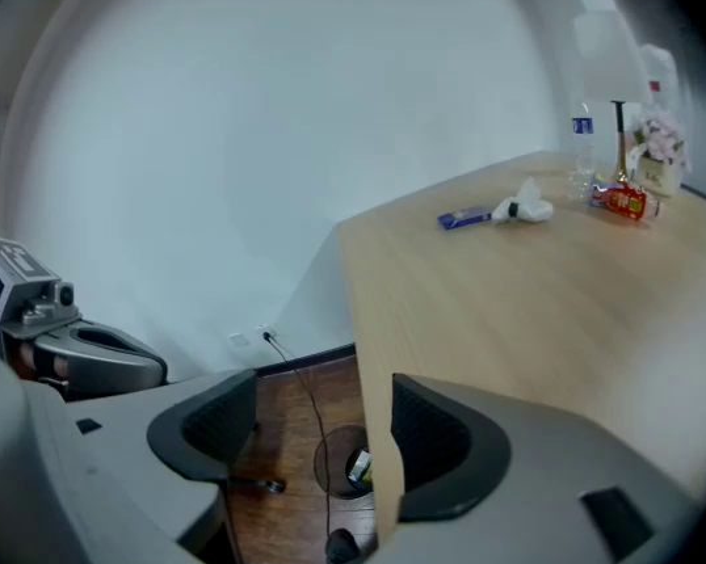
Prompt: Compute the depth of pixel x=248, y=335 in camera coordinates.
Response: Somewhere near 37 inches.

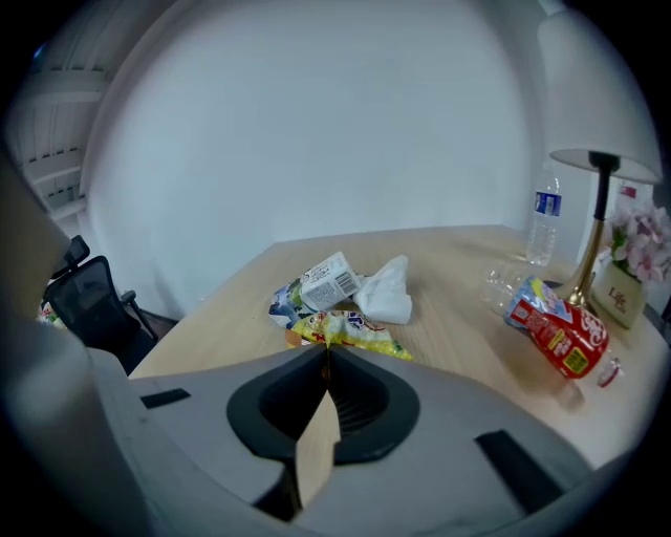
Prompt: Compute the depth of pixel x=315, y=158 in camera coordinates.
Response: Somewhere near 19 inches.

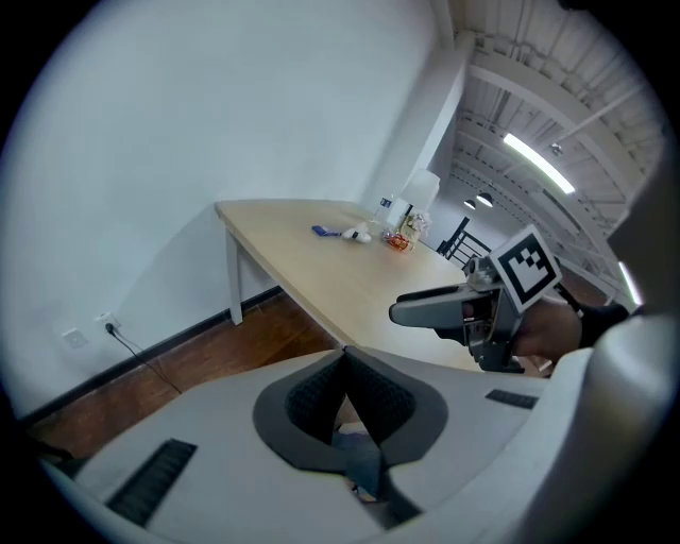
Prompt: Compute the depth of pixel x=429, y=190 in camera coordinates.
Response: Somewhere near 25 inches.

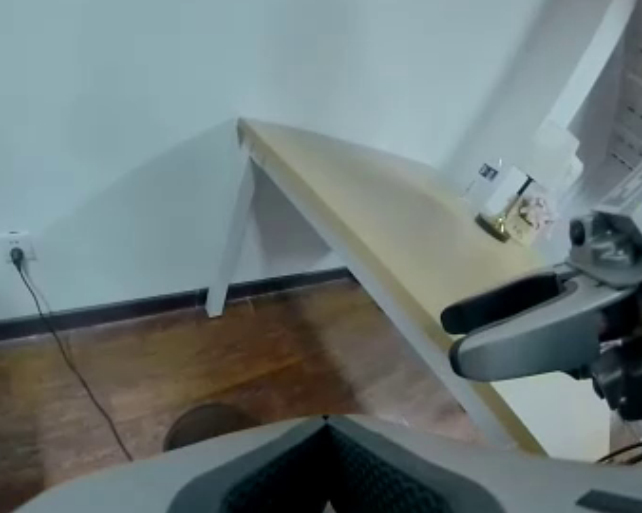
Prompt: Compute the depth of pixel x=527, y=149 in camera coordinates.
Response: Somewhere near 28 inches.

